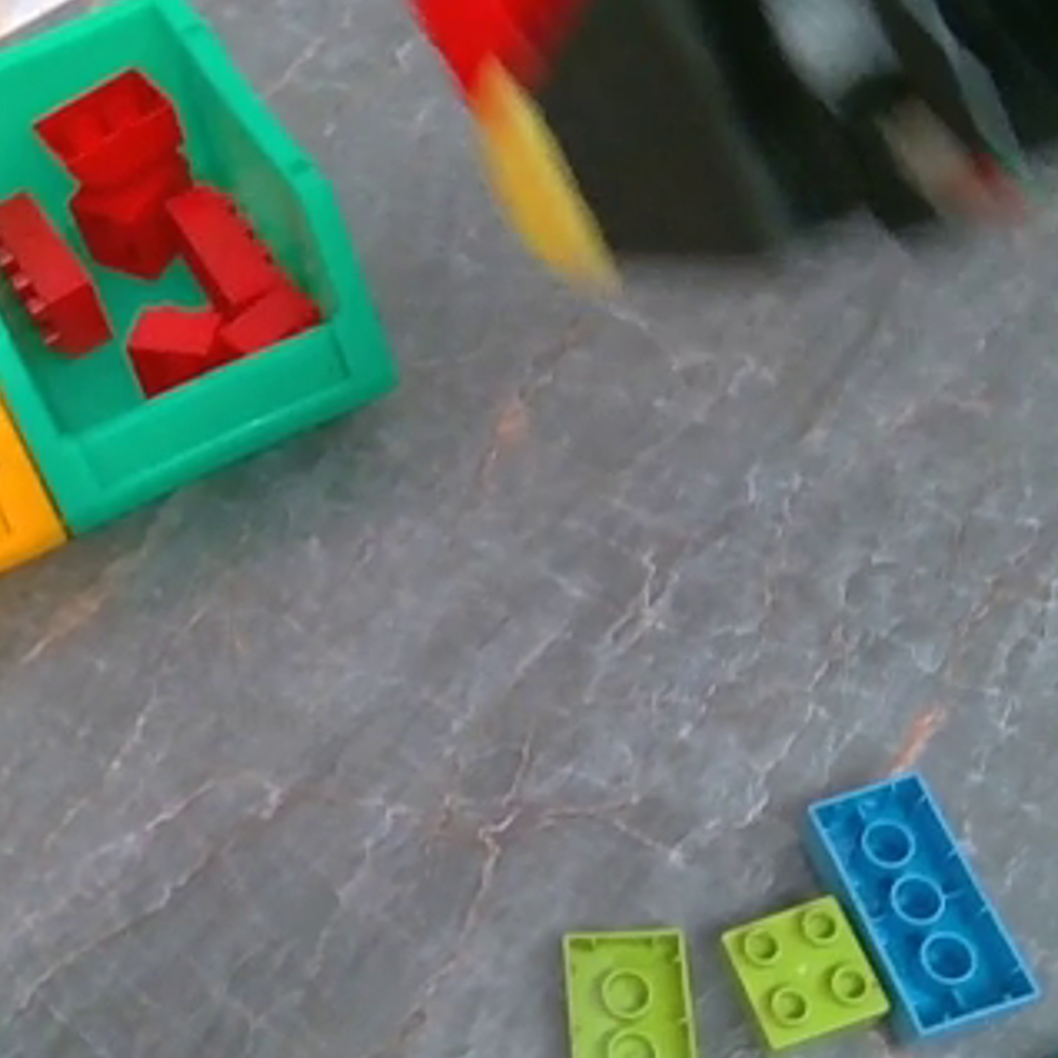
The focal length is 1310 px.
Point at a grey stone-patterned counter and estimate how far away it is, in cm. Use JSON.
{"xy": [128, 933], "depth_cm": 38.8}
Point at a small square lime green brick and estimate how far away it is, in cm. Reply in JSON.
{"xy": [806, 969], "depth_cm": 33.3}
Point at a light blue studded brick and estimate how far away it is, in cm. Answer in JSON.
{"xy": [919, 903], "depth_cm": 34.2}
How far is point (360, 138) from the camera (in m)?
0.543
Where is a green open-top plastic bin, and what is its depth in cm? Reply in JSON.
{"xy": [227, 444], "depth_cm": 42.9}
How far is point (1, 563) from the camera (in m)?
0.426
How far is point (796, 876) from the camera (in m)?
0.364
